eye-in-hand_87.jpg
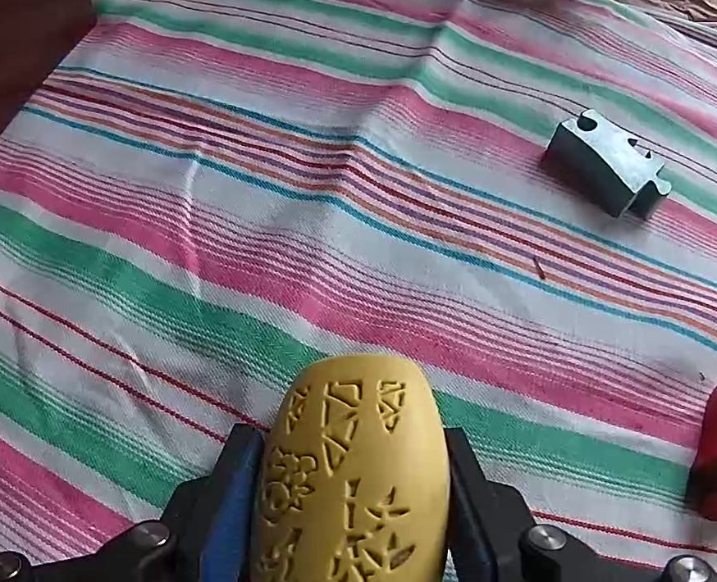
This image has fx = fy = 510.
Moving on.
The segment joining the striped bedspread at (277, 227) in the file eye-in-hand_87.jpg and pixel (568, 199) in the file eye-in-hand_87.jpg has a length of 11 cm.
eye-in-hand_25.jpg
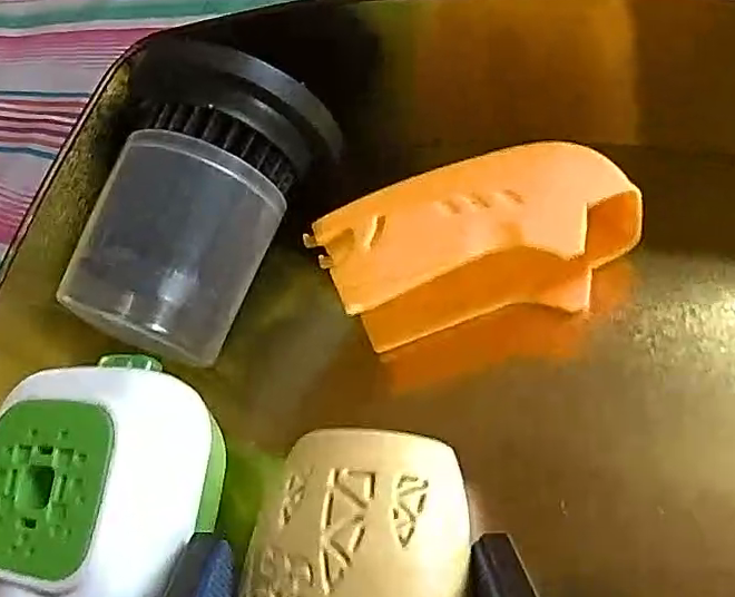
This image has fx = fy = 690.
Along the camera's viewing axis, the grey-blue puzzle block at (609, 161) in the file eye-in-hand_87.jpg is 17 cm out.
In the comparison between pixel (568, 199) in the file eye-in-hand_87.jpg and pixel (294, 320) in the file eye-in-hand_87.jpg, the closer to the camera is pixel (294, 320) in the file eye-in-hand_87.jpg.
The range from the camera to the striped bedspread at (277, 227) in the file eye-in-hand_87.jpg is 15 cm.
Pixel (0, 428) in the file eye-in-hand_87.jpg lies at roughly 11 cm from the camera.
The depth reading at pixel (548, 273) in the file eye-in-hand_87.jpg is 16 cm.
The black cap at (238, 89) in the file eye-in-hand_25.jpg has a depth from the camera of 15 cm.
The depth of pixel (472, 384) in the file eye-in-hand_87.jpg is 13 cm.
